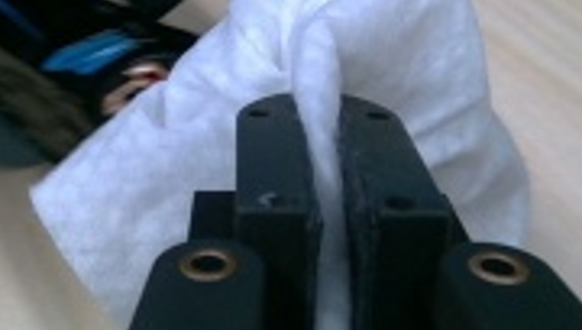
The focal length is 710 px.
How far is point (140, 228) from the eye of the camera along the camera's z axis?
0.297 feet

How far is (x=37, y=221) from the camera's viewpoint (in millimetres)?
191

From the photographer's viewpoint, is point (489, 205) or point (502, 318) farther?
point (489, 205)

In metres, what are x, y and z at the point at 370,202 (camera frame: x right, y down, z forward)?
(0.008, 0.004, 0.074)

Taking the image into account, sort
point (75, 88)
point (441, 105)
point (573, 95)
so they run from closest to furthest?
point (441, 105) < point (75, 88) < point (573, 95)

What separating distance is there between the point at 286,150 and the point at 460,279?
0.03 meters

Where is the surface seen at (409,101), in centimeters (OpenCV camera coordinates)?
(1.8, -1.0, 10.9)

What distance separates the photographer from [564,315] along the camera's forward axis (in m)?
0.06

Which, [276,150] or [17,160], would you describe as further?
[17,160]

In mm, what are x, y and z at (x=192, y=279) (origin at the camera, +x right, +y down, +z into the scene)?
(-9, 10, 66)

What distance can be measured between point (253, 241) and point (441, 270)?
0.02 m

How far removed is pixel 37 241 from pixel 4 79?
0.06 m

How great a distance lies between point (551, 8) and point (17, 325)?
0.570 ft

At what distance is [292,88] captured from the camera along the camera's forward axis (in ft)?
0.31

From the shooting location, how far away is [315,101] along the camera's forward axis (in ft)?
0.31

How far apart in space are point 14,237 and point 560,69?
15.7 centimetres

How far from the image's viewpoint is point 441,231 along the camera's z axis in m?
0.07

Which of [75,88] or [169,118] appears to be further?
[75,88]

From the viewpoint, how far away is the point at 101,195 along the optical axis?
8.8cm

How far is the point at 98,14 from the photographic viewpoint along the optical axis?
14.5 cm

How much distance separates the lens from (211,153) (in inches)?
3.66

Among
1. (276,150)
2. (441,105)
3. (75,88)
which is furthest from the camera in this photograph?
(75,88)
